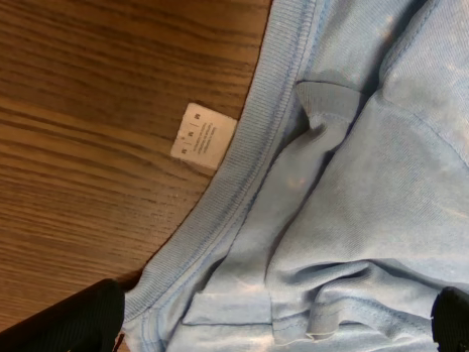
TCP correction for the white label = left: 3.2 centimeters; up: 2.8 centimeters
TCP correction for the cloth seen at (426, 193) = right: 6.5 centimeters; up: 0.4 centimeters
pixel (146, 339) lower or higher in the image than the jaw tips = lower
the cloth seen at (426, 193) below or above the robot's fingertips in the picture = above
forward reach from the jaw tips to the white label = 7.1 centimeters
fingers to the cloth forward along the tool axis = 5.8 centimeters
